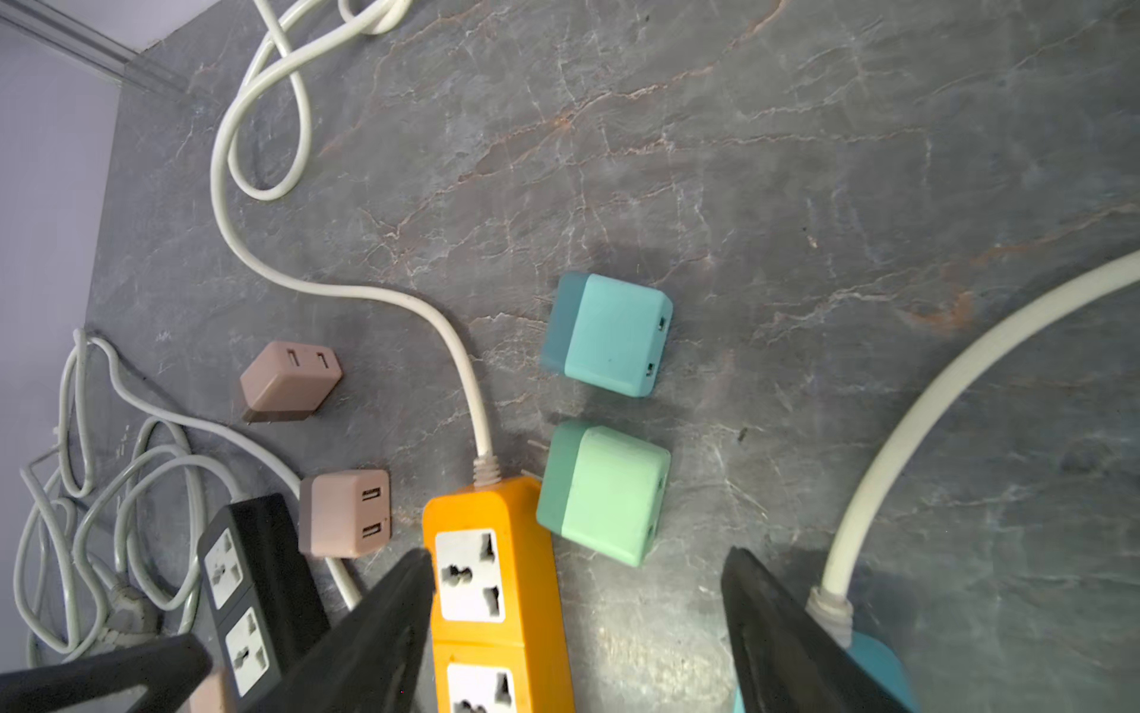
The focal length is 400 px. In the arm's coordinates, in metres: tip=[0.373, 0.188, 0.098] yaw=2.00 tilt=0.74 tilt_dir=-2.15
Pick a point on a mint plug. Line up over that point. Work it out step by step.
Mint plug: at (607, 494)
Going straight down, the gripper lands at: (641, 512)
Offset right in the image ≈ -0.013 m
Offset up in the image ≈ 0.006 m
Image right, in the arm's axes = (cos(yaw), sin(yaw)) = (cos(2.00), sin(2.00)) = (-0.416, 0.909)
Image up, in the arm's axes = (-sin(yaw), cos(yaw)) = (-0.909, -0.416)
Move = offset right × image right + offset up × image up = -0.013 × (-0.416, 0.909) + 0.006 × (-0.909, -0.416) = (0.000, -0.014) m
Target = tip + move = (0.373, 0.188) + (0.000, -0.014) = (0.373, 0.174) m
Distance to move = √(0.000² + (-0.014)²) = 0.014 m
Lined up before moving (within 0.02 m)? 0.014 < 0.02, so yes
